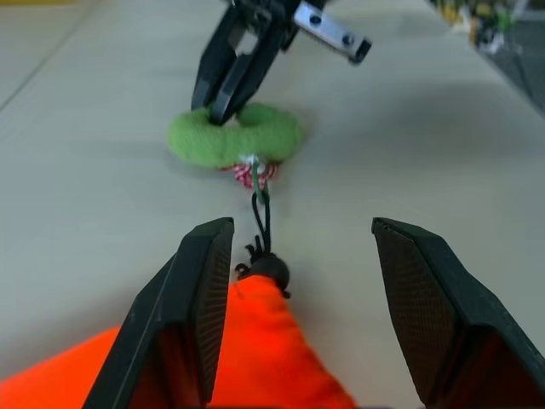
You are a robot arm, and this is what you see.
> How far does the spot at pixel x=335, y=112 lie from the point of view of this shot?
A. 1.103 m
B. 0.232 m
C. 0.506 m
B
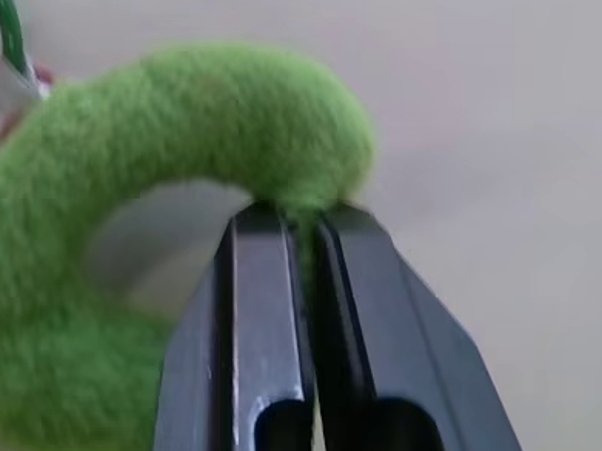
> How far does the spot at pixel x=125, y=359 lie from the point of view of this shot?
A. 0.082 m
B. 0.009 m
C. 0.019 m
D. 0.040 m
A
